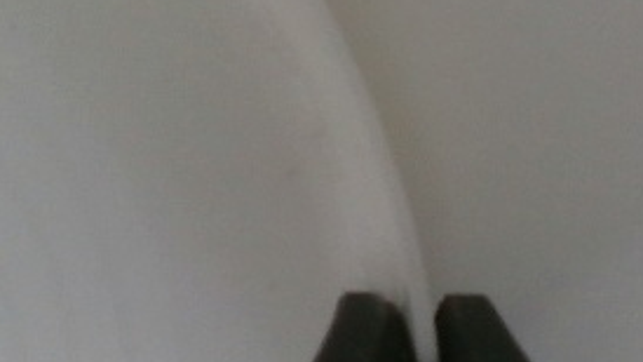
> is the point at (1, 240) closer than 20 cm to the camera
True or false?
true
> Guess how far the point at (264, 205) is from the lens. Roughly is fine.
approx. 13 cm
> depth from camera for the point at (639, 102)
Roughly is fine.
approx. 12 cm
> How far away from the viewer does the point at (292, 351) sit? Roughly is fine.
approx. 14 cm
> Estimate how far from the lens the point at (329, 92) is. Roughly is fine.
approx. 13 cm
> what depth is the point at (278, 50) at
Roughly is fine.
approx. 13 cm
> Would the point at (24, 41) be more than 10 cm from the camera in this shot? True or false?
true
